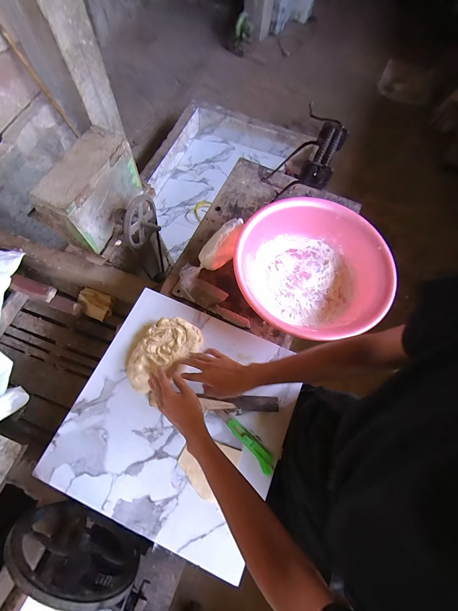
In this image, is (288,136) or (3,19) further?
(288,136)

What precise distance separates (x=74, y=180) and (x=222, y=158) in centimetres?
159.3

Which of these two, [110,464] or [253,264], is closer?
[110,464]

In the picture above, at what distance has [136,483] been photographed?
1.803 feet

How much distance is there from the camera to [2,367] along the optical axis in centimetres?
77.7

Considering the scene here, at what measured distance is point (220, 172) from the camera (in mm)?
2036

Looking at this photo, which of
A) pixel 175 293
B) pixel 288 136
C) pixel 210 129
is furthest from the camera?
pixel 210 129

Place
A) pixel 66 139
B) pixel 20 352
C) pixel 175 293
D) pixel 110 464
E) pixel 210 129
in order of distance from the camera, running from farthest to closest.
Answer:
pixel 210 129, pixel 66 139, pixel 20 352, pixel 175 293, pixel 110 464

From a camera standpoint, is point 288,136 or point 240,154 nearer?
point 288,136

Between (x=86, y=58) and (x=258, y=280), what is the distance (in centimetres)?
151.2

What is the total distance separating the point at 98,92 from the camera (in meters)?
1.387

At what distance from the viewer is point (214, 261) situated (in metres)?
0.711

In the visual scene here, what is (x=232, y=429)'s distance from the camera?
58.8 centimetres

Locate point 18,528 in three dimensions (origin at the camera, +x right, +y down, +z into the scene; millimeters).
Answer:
(-399, 422, 469)

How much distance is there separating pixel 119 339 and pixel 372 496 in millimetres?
619

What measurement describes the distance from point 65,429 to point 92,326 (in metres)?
0.559

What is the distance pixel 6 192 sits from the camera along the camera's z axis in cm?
123.9

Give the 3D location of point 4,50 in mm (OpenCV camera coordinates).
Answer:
(-1030, -1171, 1141)

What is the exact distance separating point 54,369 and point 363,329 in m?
1.111

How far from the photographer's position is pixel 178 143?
6.330ft

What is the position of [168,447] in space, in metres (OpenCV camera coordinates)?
(-0.139, 0.328, 0.575)

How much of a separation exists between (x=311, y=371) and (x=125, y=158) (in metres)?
0.934

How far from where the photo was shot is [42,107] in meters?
1.364
